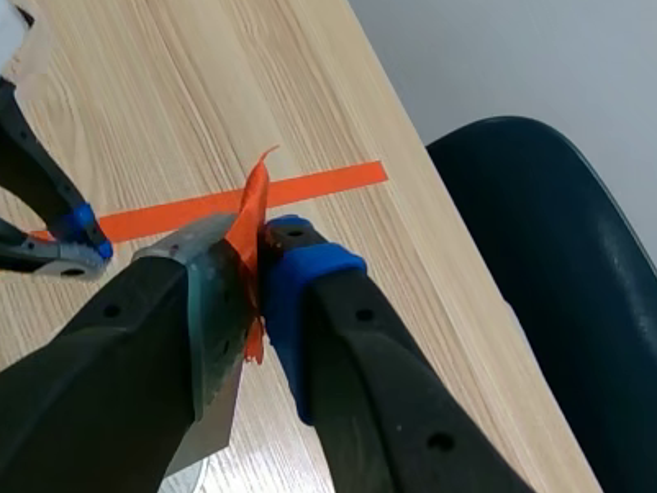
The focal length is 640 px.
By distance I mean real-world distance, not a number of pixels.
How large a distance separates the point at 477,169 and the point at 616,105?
706 millimetres

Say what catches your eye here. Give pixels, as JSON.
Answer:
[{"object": "tag", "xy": [253, 203]}]

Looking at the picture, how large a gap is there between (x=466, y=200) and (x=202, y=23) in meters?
0.29

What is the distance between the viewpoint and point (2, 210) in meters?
0.38

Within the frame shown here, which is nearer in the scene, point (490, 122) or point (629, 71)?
point (490, 122)

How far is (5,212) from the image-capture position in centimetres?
38.2

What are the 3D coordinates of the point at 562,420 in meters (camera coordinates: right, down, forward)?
(0.205, 0.152, 0.565)

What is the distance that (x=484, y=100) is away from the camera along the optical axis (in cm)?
121.6

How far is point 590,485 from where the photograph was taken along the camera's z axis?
553 millimetres

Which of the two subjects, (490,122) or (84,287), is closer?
(84,287)

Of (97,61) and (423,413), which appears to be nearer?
(423,413)

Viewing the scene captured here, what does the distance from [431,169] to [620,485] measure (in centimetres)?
32.8

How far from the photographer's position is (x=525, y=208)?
606 mm

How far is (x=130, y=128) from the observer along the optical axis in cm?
44.9

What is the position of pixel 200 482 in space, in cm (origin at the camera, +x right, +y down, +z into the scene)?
(-7.6, 14.0, 38.3)

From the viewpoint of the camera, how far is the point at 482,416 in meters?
0.52

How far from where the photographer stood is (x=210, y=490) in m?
0.38

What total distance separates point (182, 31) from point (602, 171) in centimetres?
107.8
